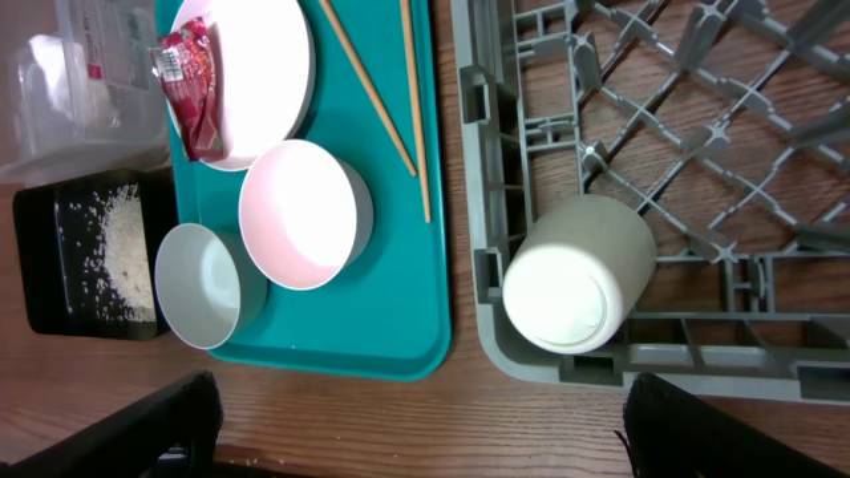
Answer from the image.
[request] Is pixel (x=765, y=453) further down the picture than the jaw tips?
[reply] yes
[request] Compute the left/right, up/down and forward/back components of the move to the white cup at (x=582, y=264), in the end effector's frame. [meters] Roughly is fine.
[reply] right by 0.07 meters / down by 0.02 meters / forward by 0.10 meters
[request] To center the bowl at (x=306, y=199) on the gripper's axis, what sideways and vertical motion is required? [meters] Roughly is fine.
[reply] left by 0.10 meters / down by 0.06 meters
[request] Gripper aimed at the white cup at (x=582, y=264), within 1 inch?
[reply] no
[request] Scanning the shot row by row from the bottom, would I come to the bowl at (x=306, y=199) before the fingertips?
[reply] no
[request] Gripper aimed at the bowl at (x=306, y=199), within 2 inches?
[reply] no
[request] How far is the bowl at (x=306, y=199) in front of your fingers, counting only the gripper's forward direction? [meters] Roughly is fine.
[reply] around 0.29 meters
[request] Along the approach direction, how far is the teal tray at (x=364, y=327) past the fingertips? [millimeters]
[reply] around 242 millimeters
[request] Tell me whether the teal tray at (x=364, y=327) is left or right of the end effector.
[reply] left
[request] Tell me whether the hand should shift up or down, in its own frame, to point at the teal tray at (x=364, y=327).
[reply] down
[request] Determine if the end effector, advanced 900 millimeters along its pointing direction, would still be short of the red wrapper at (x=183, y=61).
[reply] no
